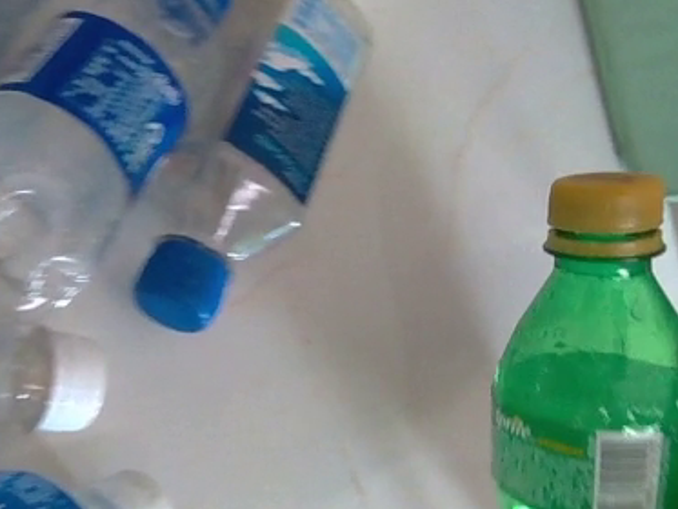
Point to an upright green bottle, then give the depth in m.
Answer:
(600, 428), 0.201 m

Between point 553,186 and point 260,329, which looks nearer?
point 553,186

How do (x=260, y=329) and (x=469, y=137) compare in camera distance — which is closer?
(x=260, y=329)

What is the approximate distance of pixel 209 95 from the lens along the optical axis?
251 millimetres

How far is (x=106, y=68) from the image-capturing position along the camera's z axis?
213mm

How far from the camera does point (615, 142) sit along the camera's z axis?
0.584m

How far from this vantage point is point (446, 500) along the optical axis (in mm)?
371

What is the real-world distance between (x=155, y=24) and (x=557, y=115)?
1.191ft

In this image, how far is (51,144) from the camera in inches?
7.69

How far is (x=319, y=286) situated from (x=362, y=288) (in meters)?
0.030

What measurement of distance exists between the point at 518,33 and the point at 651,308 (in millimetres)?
346

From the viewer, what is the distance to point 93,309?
0.252 metres

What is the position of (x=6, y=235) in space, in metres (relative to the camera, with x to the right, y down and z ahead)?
(-0.091, -0.005, 0.188)

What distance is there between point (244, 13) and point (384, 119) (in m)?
0.122

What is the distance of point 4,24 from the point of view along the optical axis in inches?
8.16

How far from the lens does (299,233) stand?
13.09 inches

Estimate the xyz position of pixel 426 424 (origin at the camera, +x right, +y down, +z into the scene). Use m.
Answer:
(0.045, 0.088, 0.371)
